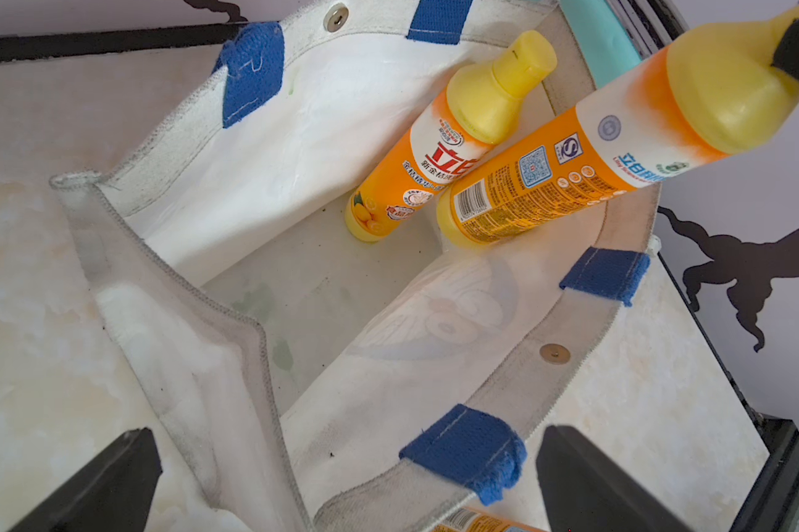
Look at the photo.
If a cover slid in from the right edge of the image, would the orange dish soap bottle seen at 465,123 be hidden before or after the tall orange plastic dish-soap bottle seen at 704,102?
After.
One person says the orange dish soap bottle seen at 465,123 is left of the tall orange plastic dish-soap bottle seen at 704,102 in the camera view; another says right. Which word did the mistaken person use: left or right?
Right.
